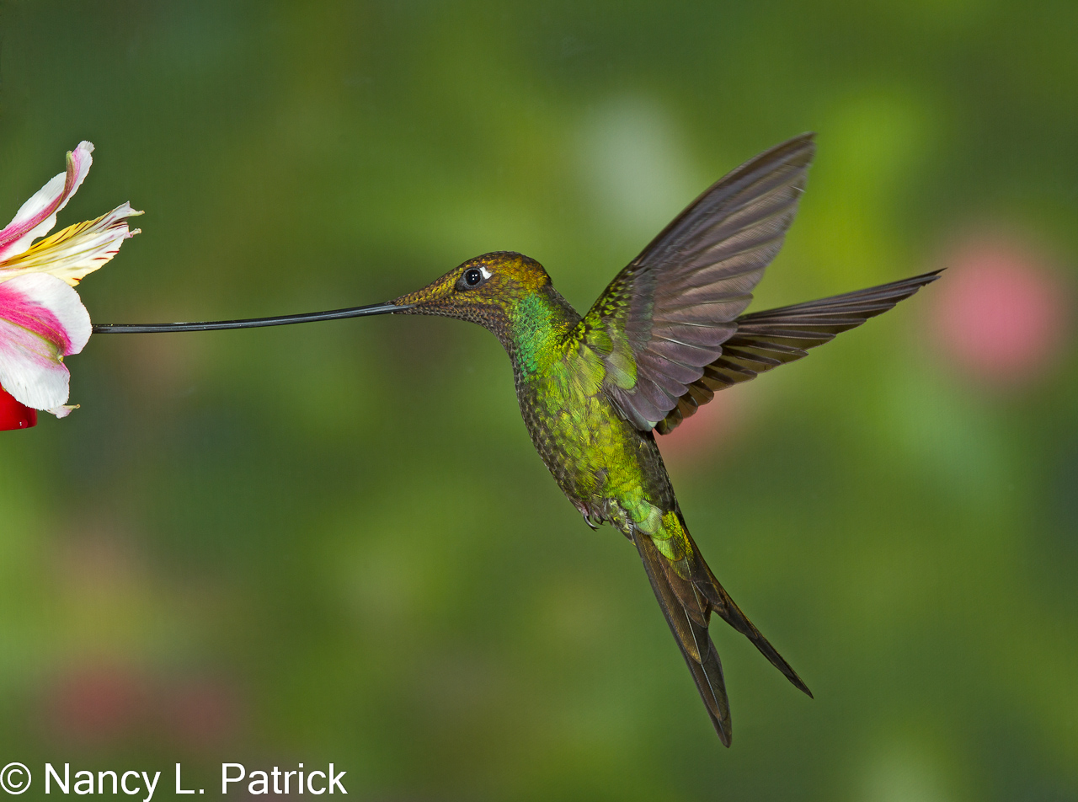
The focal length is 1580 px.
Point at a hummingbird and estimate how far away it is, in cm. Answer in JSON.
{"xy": [645, 373], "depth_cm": 40.7}
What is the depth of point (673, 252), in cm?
37.6
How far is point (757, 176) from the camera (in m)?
0.354
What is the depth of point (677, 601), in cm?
42.9
